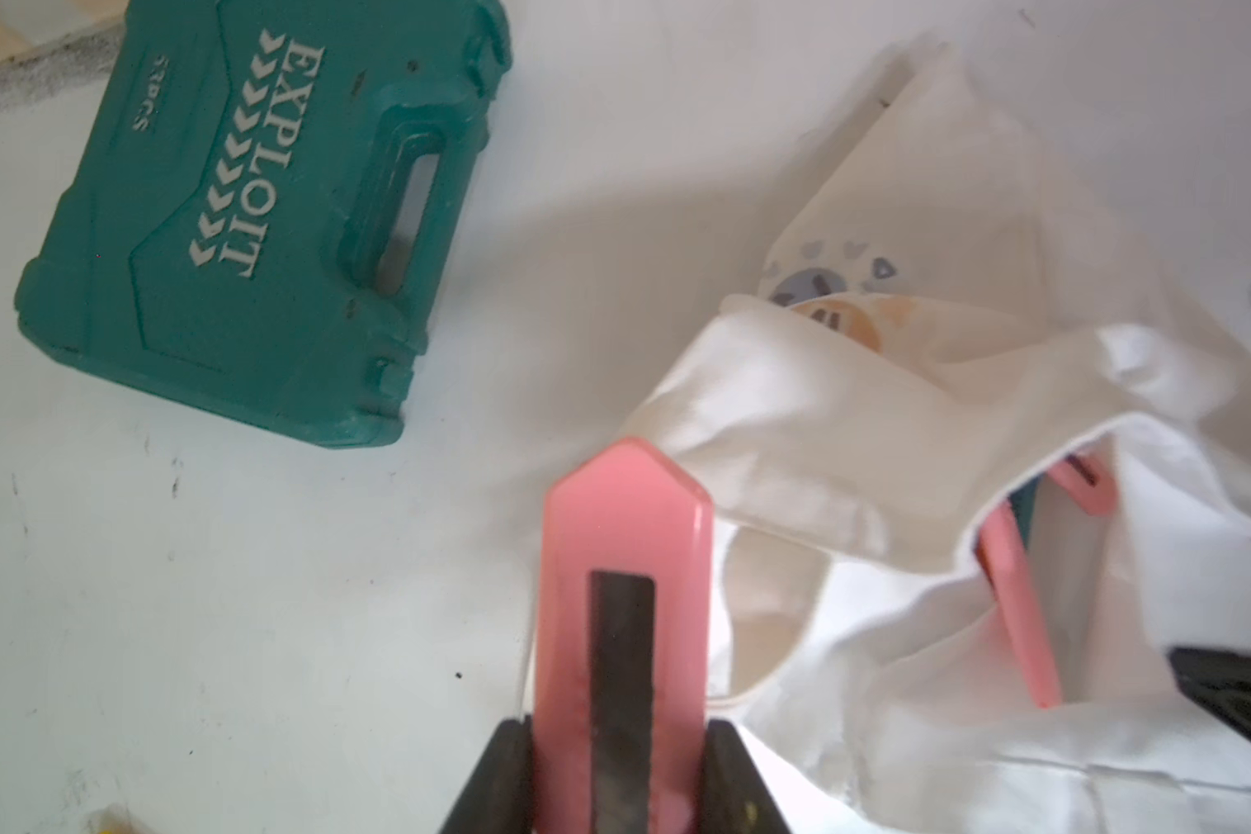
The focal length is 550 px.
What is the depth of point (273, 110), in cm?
27.7
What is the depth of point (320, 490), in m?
0.32
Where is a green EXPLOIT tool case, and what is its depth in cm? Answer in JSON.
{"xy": [313, 63], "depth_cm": 27.8}
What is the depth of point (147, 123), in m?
0.28
